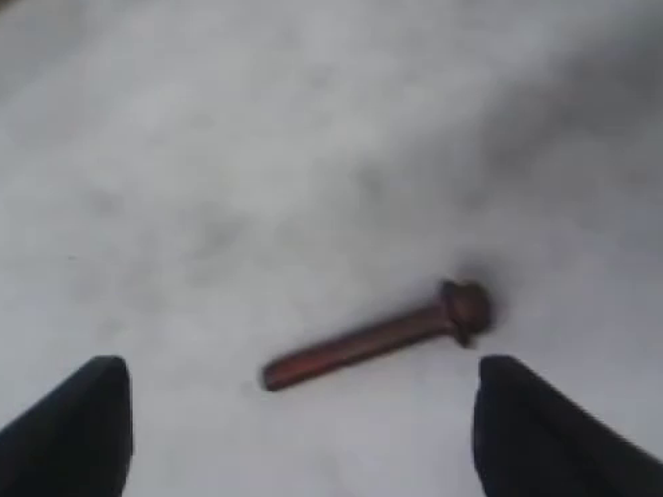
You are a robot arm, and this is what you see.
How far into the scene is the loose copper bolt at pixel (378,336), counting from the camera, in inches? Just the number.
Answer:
7.8
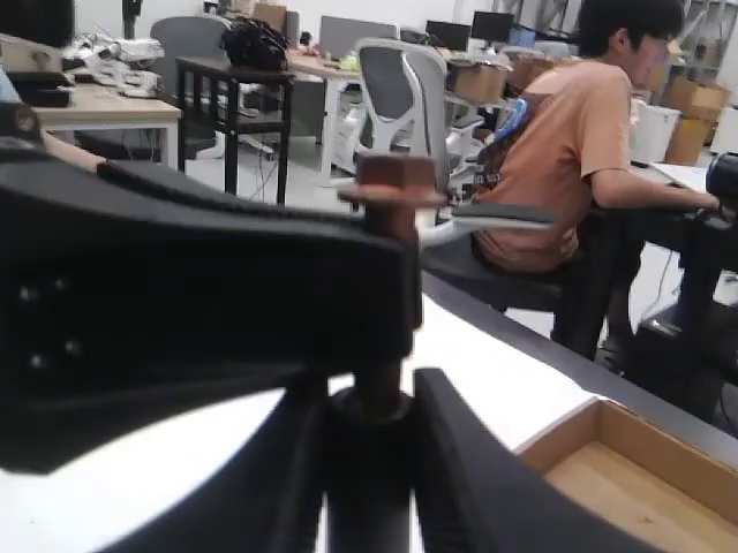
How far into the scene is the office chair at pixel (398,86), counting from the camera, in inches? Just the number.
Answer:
101.0
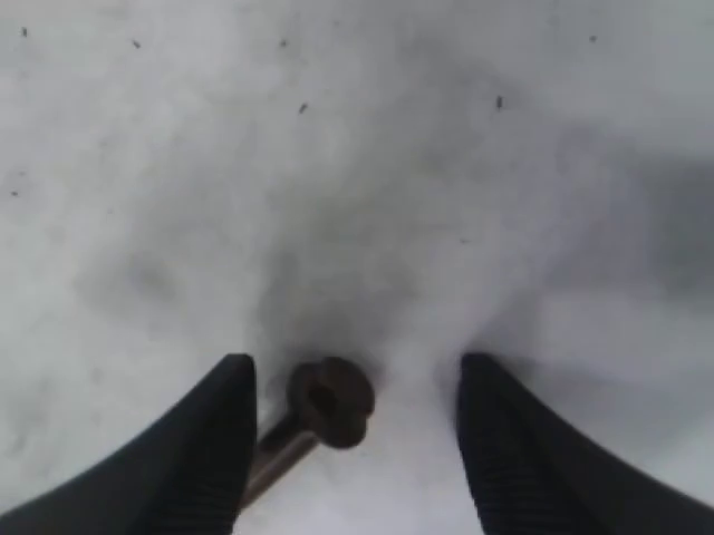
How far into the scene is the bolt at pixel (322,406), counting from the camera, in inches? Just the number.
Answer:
4.6
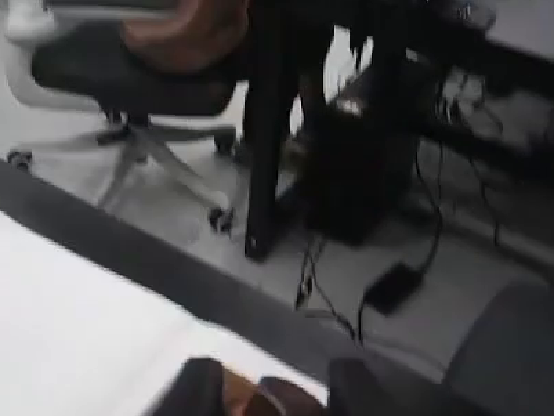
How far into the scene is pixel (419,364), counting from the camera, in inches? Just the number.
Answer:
59.1
